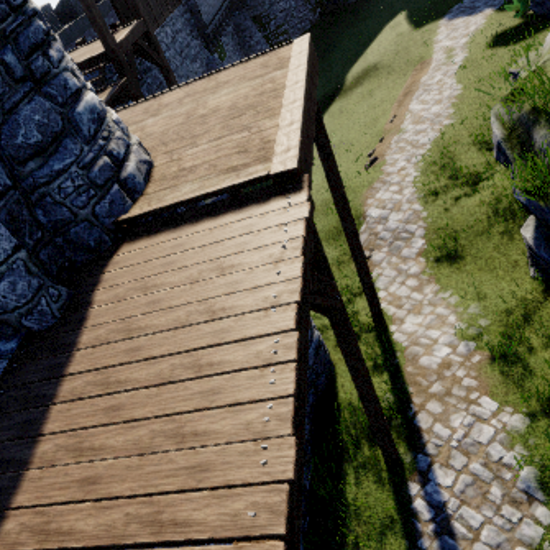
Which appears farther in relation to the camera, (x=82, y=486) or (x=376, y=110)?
(x=376, y=110)

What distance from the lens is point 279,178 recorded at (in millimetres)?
5770

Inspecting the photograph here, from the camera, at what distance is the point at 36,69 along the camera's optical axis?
20.1 ft

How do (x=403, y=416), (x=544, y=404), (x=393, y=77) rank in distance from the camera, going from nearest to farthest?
(x=544, y=404) < (x=403, y=416) < (x=393, y=77)

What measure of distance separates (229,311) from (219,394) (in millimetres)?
912

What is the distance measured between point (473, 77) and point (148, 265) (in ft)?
57.7

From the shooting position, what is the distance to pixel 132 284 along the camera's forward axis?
5344 mm

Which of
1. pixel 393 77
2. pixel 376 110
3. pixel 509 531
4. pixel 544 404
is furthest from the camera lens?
pixel 393 77

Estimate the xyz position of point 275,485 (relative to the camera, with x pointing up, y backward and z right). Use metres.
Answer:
(-1.21, -2.96, -0.01)

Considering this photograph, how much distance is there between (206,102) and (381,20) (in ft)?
83.7

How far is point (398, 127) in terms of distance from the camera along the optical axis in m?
19.2

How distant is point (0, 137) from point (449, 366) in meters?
8.36

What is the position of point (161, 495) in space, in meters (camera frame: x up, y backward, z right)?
(-1.39, -3.20, -0.72)

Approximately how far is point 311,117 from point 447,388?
5500 millimetres

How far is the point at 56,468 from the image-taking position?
3.65 meters

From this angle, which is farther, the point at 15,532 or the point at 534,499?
the point at 534,499

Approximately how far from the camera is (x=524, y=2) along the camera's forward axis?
21.9 m

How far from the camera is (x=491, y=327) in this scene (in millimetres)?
10478

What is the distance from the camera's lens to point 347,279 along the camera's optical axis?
13759mm

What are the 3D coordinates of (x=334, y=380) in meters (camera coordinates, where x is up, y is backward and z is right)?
(-2.23, -10.99, 1.21)

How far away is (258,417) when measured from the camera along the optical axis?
339 centimetres

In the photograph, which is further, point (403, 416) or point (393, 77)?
point (393, 77)

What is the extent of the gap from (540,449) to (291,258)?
606 cm
